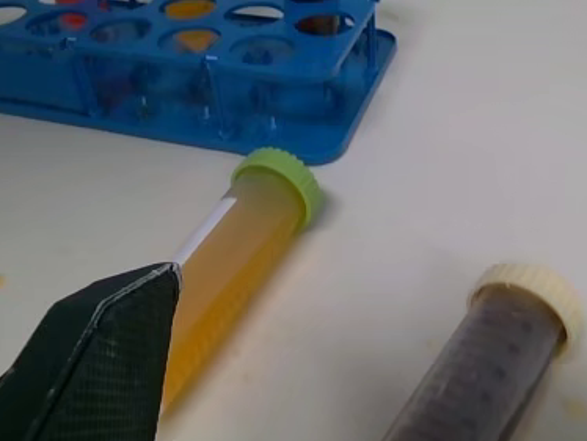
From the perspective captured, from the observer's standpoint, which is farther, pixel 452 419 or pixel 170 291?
pixel 452 419

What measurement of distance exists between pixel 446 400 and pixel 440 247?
8.5cm

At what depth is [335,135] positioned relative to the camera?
0.29 m

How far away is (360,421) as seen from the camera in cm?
18.3

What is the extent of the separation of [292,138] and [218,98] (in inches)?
1.52

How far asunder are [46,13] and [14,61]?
0.105 ft

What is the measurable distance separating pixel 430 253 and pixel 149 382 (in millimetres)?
165

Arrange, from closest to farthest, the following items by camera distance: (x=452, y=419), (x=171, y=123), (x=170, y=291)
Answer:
(x=170, y=291)
(x=452, y=419)
(x=171, y=123)

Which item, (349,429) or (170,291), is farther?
(349,429)

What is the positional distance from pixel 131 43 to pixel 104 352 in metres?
0.25

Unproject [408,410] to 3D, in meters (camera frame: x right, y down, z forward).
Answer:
(0.032, 0.052, 0.166)

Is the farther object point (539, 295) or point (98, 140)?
point (98, 140)

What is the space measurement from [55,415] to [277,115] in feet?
0.84

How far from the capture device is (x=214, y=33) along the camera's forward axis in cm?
30.5

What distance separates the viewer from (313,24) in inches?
12.01

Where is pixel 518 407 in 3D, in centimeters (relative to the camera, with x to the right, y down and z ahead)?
(6.7, 5.6, 17.9)

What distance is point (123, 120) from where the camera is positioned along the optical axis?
315 mm

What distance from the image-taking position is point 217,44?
289mm

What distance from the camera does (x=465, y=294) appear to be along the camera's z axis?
0.713ft

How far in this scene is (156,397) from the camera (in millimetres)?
89

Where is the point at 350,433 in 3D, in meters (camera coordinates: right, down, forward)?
(0.017, 0.063, 0.180)

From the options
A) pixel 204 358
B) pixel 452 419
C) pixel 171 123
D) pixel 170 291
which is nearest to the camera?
pixel 170 291

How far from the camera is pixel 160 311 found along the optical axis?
93 millimetres
